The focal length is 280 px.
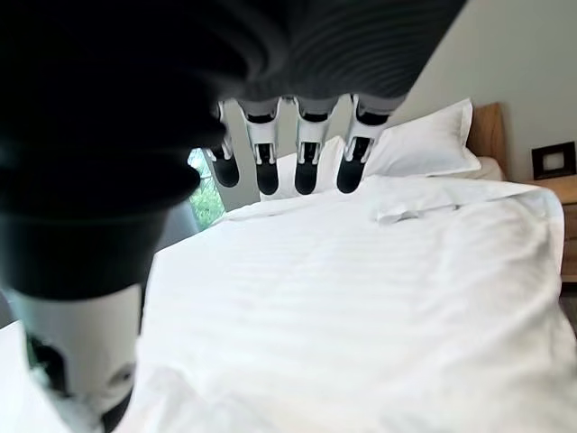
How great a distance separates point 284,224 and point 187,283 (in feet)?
1.190

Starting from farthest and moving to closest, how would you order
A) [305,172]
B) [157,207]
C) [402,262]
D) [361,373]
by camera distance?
[402,262] > [361,373] > [305,172] > [157,207]

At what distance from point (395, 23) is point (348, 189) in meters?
0.122

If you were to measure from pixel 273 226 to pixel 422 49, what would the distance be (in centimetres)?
84.4

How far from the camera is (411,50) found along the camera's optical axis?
0.240 feet

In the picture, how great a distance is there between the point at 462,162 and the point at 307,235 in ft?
2.205

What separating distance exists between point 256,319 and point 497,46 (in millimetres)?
1308

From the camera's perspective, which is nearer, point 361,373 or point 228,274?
point 361,373

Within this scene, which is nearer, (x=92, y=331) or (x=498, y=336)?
(x=92, y=331)

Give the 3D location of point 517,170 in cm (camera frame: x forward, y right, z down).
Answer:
(113.7, 96.9, -24.0)

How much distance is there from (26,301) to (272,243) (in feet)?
2.359

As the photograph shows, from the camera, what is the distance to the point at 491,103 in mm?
1102

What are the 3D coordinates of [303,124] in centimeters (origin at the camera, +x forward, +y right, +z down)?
(15.8, 1.6, -5.8)

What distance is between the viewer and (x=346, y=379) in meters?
0.311

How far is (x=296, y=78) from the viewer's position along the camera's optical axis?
0.077 meters

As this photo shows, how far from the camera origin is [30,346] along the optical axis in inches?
2.43

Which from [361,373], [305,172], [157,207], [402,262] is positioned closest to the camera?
[157,207]

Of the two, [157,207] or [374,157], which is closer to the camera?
[157,207]

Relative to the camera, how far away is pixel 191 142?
62 millimetres

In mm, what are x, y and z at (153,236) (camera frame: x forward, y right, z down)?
(66, -28, 2)

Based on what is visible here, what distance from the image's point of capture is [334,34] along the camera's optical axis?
6.6 centimetres

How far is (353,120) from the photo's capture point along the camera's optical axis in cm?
13.2

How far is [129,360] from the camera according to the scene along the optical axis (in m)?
0.072
